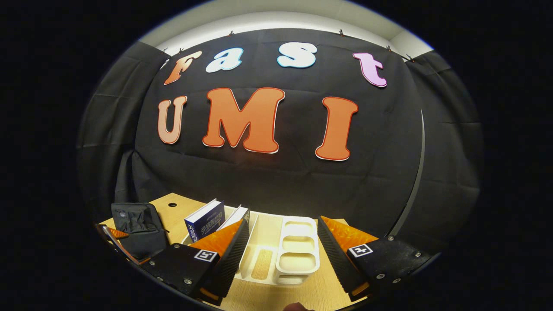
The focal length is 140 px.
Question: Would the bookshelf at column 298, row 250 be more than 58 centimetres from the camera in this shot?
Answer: Nope

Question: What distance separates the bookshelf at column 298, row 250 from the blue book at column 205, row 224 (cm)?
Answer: 23.5

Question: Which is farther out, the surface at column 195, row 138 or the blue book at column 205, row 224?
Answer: surface at column 195, row 138

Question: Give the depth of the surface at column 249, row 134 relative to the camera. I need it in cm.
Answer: 54.5

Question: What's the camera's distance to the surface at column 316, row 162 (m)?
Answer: 0.546

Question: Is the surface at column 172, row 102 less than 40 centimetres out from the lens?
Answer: Nope

